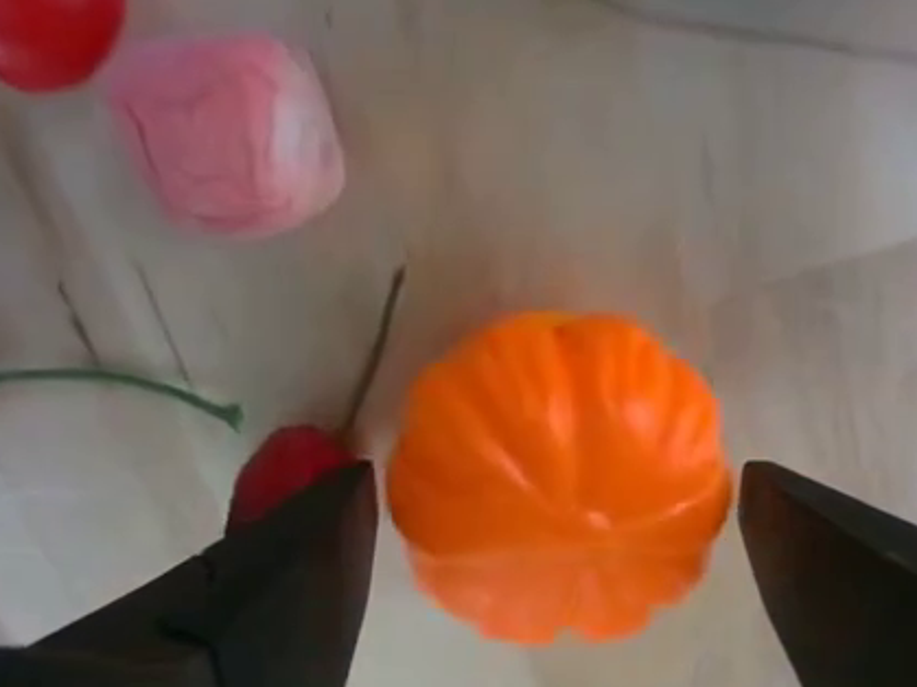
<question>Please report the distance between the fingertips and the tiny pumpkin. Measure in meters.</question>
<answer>0.016</answer>
